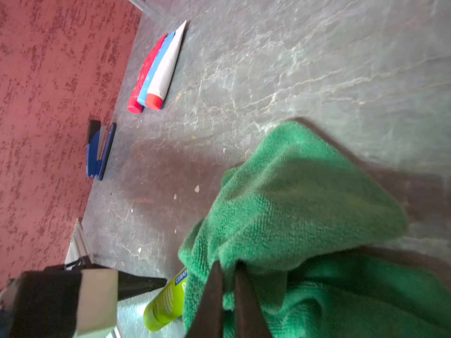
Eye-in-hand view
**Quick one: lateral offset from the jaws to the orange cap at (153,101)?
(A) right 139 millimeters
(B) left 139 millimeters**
(B)

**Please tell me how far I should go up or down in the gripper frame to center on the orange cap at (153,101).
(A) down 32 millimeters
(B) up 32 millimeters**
(B)

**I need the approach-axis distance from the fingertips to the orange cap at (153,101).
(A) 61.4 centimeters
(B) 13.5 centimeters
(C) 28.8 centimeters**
(C)

